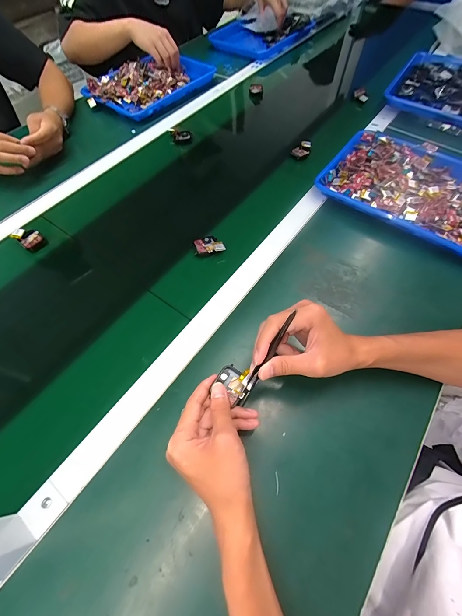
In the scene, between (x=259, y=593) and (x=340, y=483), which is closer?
(x=259, y=593)

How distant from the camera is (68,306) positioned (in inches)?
33.21

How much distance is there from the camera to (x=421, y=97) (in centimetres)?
68.1

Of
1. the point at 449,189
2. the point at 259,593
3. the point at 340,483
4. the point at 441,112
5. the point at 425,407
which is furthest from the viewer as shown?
the point at 441,112

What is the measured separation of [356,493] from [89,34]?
1191mm

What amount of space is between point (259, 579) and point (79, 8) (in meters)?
1.279

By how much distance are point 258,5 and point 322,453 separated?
4.369ft

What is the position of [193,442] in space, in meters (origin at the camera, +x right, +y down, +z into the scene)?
(-0.037, 0.134, 0.270)

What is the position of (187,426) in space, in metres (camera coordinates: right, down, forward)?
(-0.045, 0.123, 0.282)

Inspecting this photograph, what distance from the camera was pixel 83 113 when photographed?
734 mm

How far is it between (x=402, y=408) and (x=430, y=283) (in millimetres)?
222

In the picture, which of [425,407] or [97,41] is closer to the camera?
[425,407]

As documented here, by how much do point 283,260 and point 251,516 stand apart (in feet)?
1.154

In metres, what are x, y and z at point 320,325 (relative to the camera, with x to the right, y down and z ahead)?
(0.097, 0.019, 0.295)

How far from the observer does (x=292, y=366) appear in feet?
0.968

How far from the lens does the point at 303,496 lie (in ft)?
1.021

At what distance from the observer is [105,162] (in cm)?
62.8

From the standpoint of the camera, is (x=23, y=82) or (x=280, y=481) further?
(x=23, y=82)

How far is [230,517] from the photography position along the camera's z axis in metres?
0.247

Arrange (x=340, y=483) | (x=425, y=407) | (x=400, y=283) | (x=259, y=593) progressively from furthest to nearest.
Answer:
(x=400, y=283)
(x=425, y=407)
(x=340, y=483)
(x=259, y=593)

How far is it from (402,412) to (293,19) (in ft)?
4.221

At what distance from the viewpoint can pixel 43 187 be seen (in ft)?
2.063

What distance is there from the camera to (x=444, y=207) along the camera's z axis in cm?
48.8
